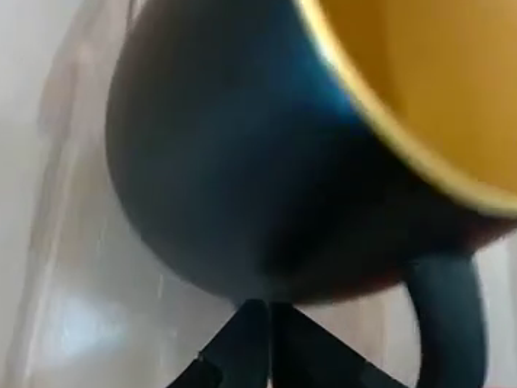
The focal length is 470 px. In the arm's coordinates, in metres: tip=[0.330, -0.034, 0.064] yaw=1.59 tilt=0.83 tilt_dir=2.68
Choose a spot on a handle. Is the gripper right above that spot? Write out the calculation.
Handle: at (453, 329)
Spot straight below the gripper: (177, 352)
Offset right in the image ≈ 0.018 m
Offset up in the image ≈ -0.006 m, ignoring height (the point only appears above the landing spot because of the viewpoint)
Image right, in the arm's axes = (cos(yaw), sin(yaw)) = (cos(1.59), sin(1.59)) = (-0.019, 1.000)
Image up, in the arm's axes = (-sin(yaw), cos(yaw)) = (-1.000, -0.019)
Move = offset right × image right + offset up × image up = 0.018 × (-0.019, 1.000) + (-0.006) × (-1.000, -0.019) = (0.006, 0.018) m
New position = tip + move = (0.330, -0.034) + (0.006, 0.018) = (0.336, -0.016) m
Length of the move = √(0.006² + 0.018²) = 0.019 m
Lined up (within 0.02 m)? 0.019 < 0.02, so yes
